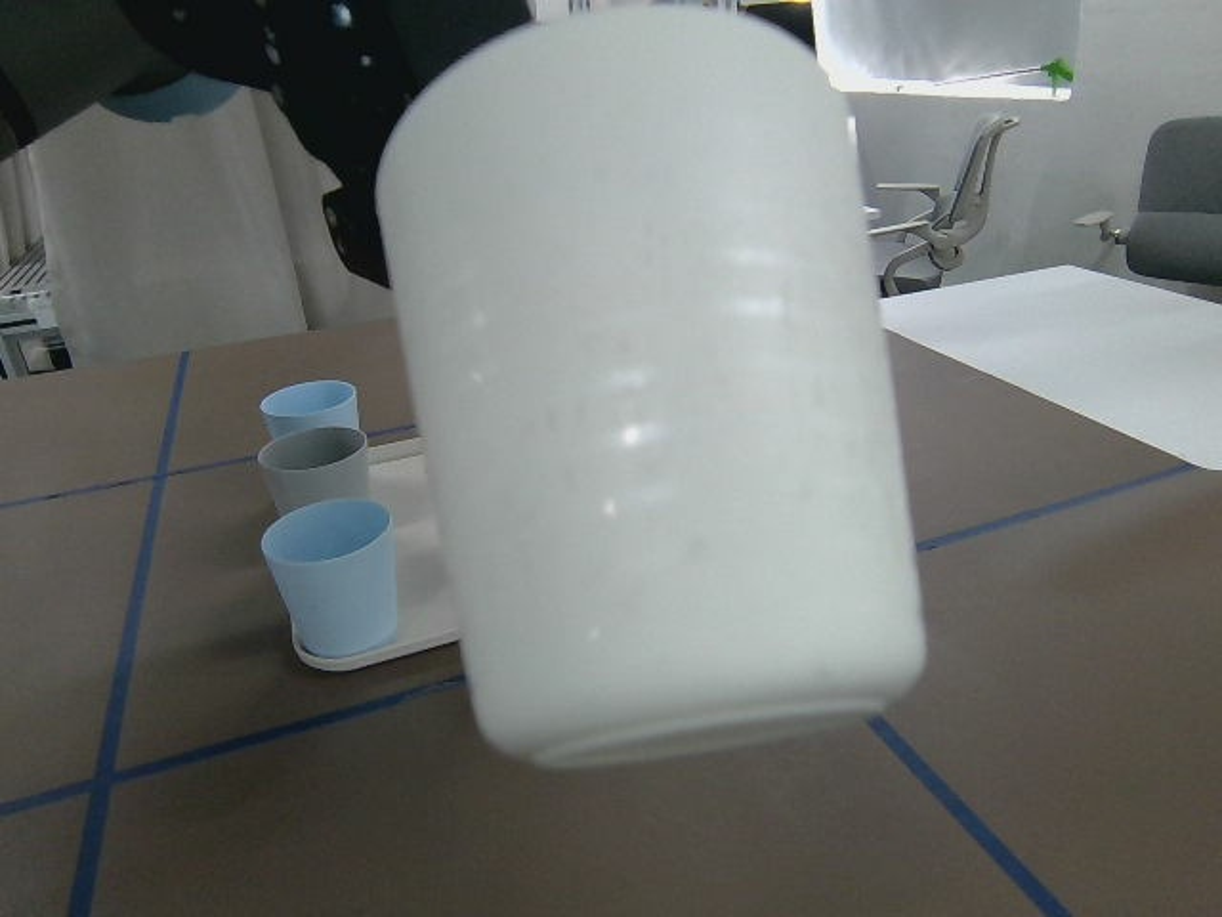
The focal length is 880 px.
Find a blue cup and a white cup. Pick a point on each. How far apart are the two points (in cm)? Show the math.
Blue cup: pixel (325, 402), depth ~ 74.4 cm
White cup: pixel (621, 199), depth ~ 12.9 cm
Gap in the image plane ~ 24.4 cm
Depth gap = 74.4 - 12.9 = 61.5 cm
Straight-line distance = sqrt(gap in the image plane**2 + depth gap**2) = sqrt(24.4**2 + 61.5**2) = 66.2 cm
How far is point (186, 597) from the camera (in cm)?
63.2
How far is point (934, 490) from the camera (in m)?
0.699
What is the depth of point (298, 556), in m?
0.548
